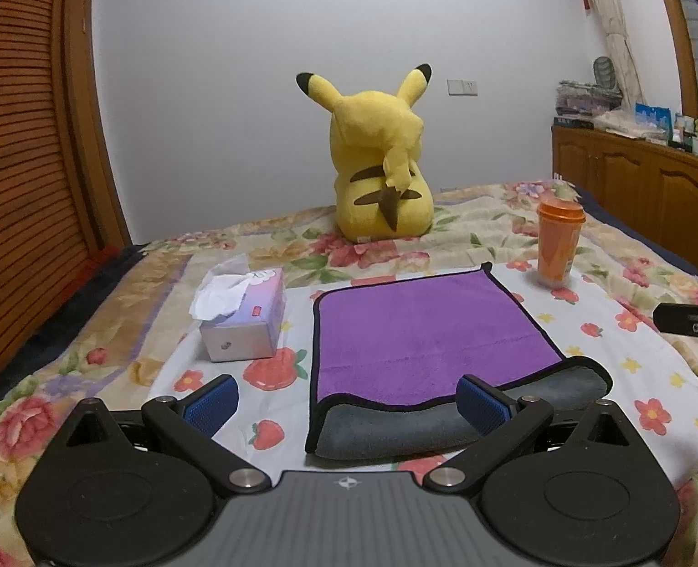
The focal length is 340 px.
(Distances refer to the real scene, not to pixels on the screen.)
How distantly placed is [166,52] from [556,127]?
227.0cm

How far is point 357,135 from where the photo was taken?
0.69m

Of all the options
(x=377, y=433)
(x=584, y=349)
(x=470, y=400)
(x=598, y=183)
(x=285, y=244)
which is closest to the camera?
(x=470, y=400)

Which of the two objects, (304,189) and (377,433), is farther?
(304,189)

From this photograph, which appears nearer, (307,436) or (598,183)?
(307,436)

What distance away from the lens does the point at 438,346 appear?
40.1 cm

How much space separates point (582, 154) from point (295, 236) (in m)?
1.65

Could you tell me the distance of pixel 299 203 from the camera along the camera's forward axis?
179.2cm

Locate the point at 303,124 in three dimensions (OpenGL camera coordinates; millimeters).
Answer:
(-236, 823, -1609)

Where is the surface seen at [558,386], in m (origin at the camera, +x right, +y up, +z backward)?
(0.214, -0.103, -0.285)

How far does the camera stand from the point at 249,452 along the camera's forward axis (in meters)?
0.29

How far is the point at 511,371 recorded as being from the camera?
1.126ft

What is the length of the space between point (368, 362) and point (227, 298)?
0.676ft

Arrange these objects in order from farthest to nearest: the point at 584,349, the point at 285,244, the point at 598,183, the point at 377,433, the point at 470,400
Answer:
the point at 598,183 → the point at 285,244 → the point at 584,349 → the point at 377,433 → the point at 470,400

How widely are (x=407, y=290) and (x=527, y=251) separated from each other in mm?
329

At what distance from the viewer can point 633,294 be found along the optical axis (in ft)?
1.51

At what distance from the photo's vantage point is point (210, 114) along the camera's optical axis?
1525mm

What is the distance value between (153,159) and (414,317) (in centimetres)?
179.8

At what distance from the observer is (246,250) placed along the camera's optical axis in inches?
34.03

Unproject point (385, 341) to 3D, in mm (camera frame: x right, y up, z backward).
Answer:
(46, -73, -423)

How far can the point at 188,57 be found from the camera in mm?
1354

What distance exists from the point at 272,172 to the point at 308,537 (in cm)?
182.2

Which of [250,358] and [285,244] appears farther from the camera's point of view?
[285,244]
